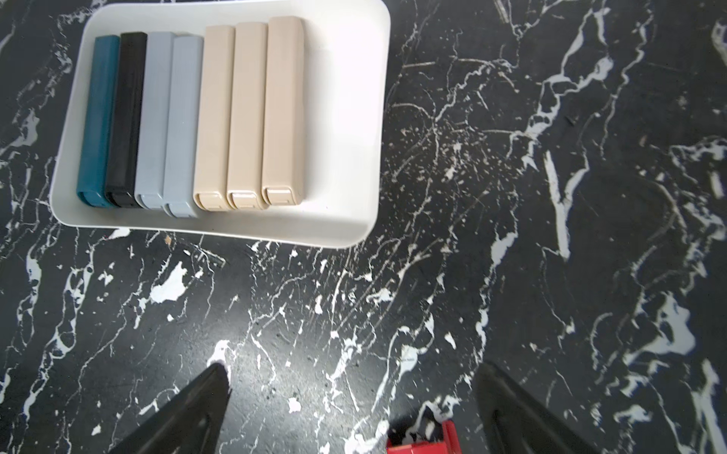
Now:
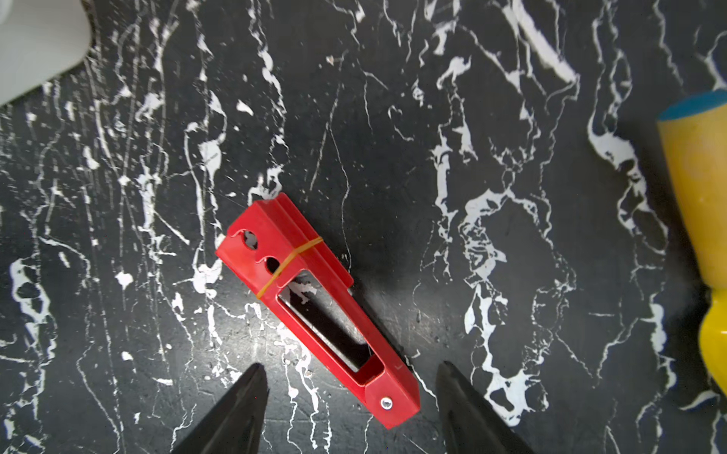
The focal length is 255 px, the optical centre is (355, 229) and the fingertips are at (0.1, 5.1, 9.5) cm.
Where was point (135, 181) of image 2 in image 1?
[342, 340]
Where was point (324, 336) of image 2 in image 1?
out of view
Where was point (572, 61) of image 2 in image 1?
out of view
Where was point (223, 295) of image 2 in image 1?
out of view
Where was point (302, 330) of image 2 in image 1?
out of view
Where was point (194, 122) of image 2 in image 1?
[407, 327]
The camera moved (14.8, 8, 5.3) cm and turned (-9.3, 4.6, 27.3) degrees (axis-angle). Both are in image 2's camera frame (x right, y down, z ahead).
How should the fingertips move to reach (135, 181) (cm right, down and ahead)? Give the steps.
Same point in image 1: (342, 340)
Lens distortion: small
With the camera's turn undone = (342, 340) rotated by (9.3, -4.6, -27.3) degrees = (364, 294)
Parallax in x = 364 - 135 = 229 px
Pixels from centre = 364 - 355 = 9 px
Depth = (focal length * move right - pixels from centre * move ahead) / parallax = (255 * 14.8 - 9 * 5.3) / 229 = (3774 - 47.7) / 229 = 3726.3 / 229 = 16.3 cm
Right of the camera ~ -14.1 cm
Down from the camera ~ -2.8 cm
From the fingertips = (right, down, depth) - fingertips = (-14.1, -2.8, 16.3) - (0.1, 5.1, 9.5) = (-14.2, -7.9, 6.8) cm
If I closed now, would that point be between the fingertips? no
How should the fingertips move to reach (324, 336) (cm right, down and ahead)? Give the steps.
Same point in image 1: out of view, so can't triangulate
Depth ~ 16.9 cm
Right of the camera ~ -2.1 cm
Down from the camera ~ 6.6 cm
From the fingertips = (right, down, depth) - fingertips = (-2.1, 6.6, 16.9) - (0.1, 5.1, 9.5) = (-2.2, 1.5, 7.4) cm
If I closed now, would that point be between the fingertips? no
